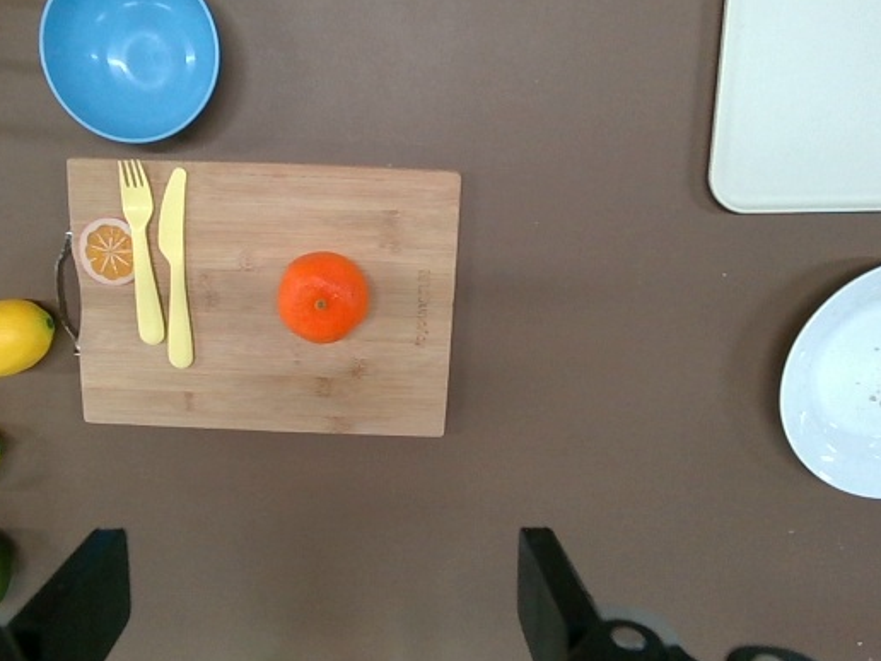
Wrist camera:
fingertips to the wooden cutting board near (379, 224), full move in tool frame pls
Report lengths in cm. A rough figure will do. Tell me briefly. Roughly 2 centimetres right, 8 centimetres up and 41 centimetres forward.
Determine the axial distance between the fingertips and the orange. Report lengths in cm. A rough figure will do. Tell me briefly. About 36 centimetres, forward only.
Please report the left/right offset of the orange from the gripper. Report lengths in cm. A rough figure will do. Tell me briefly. For the orange: 2 centimetres left.
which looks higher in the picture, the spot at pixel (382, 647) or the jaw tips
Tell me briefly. In the picture, the jaw tips appear higher than the spot at pixel (382, 647).
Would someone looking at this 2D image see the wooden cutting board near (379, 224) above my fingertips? Yes.
